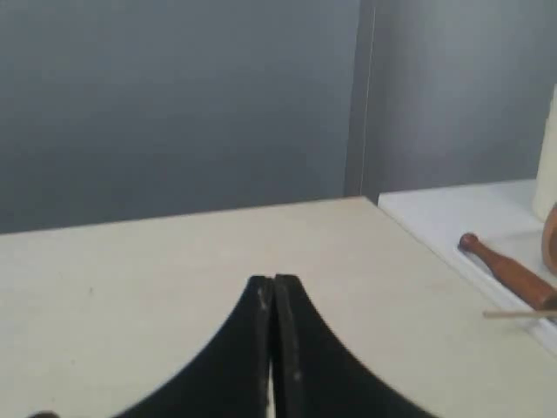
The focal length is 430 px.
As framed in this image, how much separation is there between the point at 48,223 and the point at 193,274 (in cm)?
49.4

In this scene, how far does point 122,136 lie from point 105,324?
500 millimetres

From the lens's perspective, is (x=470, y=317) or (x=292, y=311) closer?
(x=292, y=311)

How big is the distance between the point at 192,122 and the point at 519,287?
26.21 inches

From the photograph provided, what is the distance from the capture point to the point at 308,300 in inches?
3.88

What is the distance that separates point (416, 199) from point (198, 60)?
0.500 m

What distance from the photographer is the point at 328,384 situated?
6.8 cm

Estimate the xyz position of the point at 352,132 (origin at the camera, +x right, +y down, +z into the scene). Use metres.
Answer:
(0.183, -0.143, 1.041)

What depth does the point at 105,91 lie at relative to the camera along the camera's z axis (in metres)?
0.829

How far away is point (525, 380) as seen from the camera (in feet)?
1.275

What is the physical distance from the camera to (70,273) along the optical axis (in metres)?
0.545

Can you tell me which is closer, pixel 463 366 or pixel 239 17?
pixel 463 366

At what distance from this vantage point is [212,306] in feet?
1.587

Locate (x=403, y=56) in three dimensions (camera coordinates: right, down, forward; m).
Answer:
(0.291, -0.313, 0.997)

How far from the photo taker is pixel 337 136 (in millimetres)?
1032

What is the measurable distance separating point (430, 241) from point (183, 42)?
1.932 feet

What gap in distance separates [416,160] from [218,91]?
1.807ft

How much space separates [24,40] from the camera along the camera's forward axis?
0.759m

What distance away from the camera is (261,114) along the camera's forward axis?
3.111ft

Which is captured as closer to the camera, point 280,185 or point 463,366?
point 463,366

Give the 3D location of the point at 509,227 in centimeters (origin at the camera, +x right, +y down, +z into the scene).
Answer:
(34.9, 5.4, 65.0)

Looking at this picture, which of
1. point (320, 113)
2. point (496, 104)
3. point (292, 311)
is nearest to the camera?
point (292, 311)

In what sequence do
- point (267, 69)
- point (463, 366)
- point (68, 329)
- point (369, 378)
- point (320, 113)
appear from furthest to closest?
point (320, 113) > point (267, 69) > point (68, 329) > point (463, 366) > point (369, 378)
